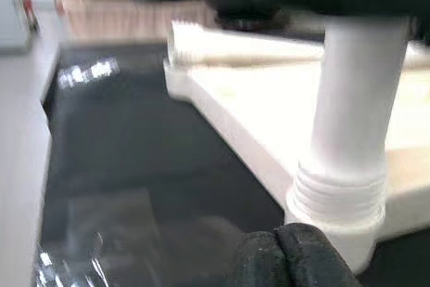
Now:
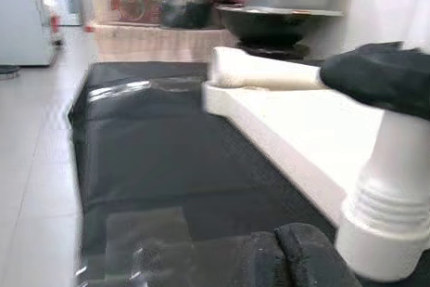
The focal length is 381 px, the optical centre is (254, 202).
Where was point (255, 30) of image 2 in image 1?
[230, 1]
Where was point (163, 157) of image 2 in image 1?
[130, 139]
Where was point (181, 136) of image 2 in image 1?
[149, 116]
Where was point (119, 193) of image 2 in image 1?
[82, 179]
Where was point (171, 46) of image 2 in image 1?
[148, 22]
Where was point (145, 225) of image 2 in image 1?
[109, 210]
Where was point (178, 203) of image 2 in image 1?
[144, 186]
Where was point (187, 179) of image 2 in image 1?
[154, 161]
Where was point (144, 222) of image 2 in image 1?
[107, 208]
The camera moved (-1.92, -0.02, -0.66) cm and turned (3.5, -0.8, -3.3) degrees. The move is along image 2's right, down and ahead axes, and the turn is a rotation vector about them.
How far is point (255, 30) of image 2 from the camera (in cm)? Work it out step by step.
Same point in image 1: (230, 1)
Lens distortion: small
Corrected for the turn = (230, 1) rotated by (-3.5, 0.8, 3.3) degrees = (247, 29)
Parallax in x = 247 - 255 = -8 px, too small to triangulate
Depth ≈ 92.5 cm
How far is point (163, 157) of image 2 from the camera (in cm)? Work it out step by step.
Same point in image 1: (130, 139)
Lens distortion: small
Corrected for the turn = (130, 139) rotated by (-3.5, 0.8, 3.3) degrees = (140, 156)
Parallax in x = 140 - 163 = -23 px
Pixels from centre = 140 - 254 = -114 px
Depth = (focal length · move right - pixels from centre · move ahead) / parallax = (381 · (-1.92) - (-114) · (-0.66)) / (-23) = (-731.52 - 75.24) / (-23) = -806.76 / (-23) = 35.1 cm
